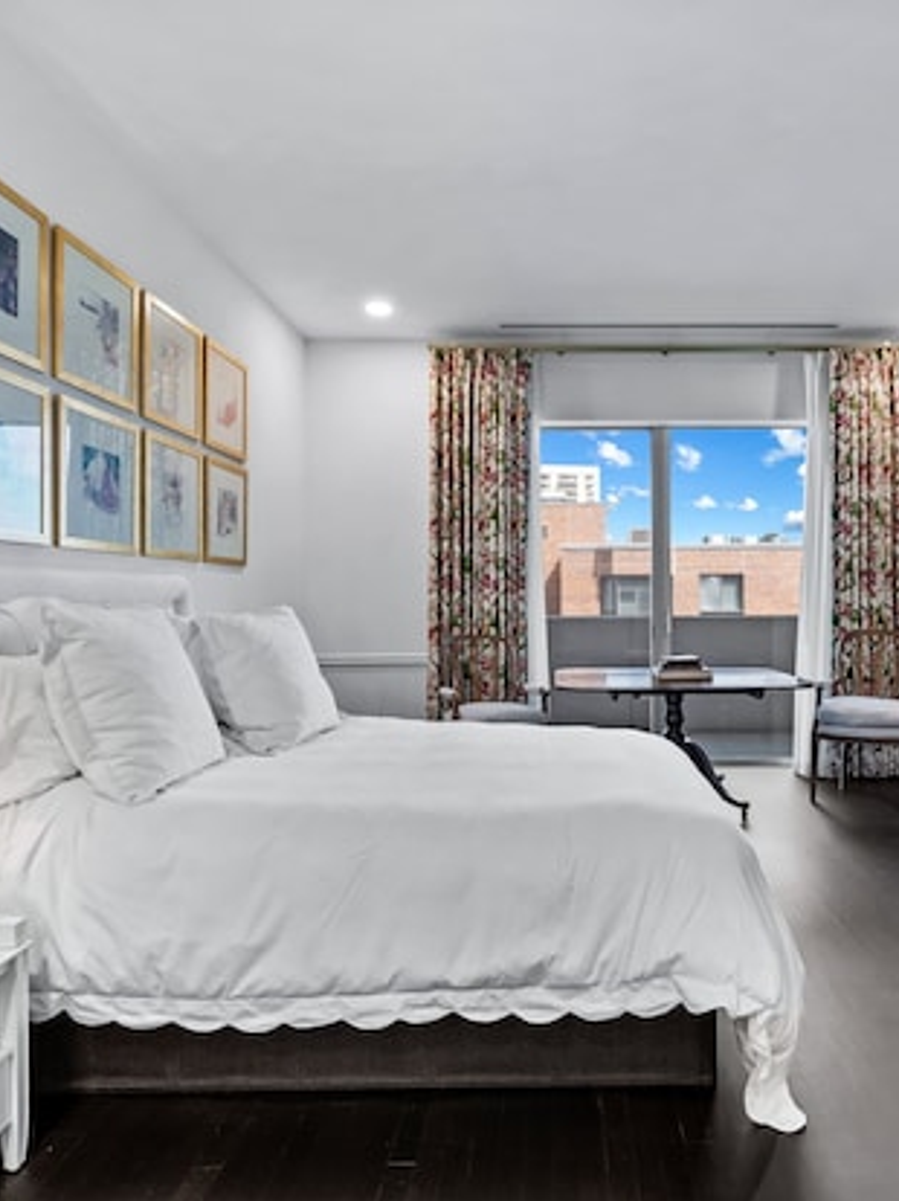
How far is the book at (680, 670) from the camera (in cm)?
448.4
